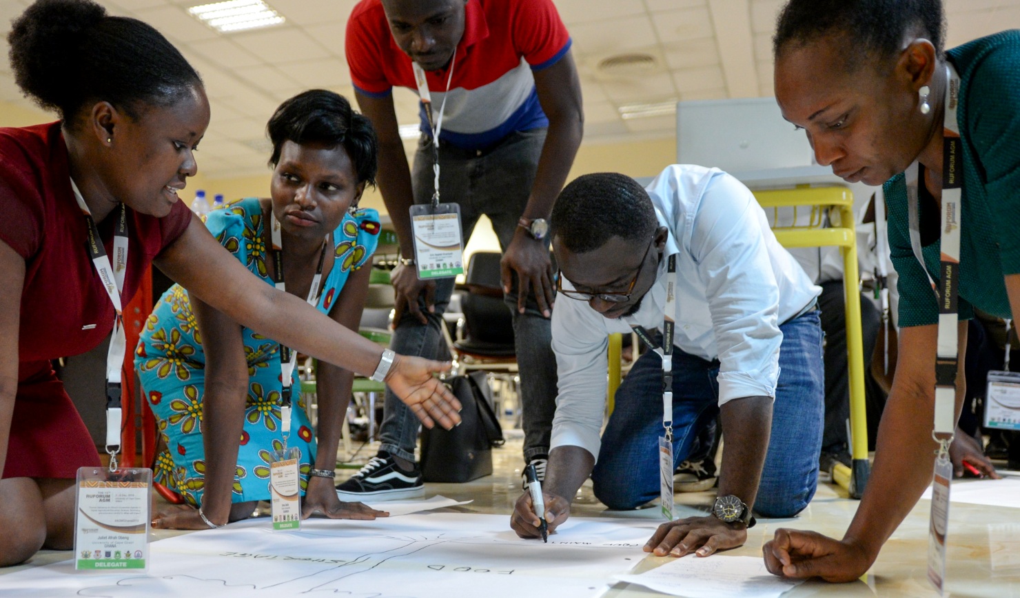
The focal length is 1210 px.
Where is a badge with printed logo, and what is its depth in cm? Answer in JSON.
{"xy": [112, 519], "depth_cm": 163.0}
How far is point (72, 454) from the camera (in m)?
1.918
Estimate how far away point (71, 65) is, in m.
1.674
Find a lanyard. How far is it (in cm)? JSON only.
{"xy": [949, 259], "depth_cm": 143.5}
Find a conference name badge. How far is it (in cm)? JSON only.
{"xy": [939, 521], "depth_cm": 137.5}
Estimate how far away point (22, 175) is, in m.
1.654
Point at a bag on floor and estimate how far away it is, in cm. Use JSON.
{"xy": [465, 436], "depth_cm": 286.5}
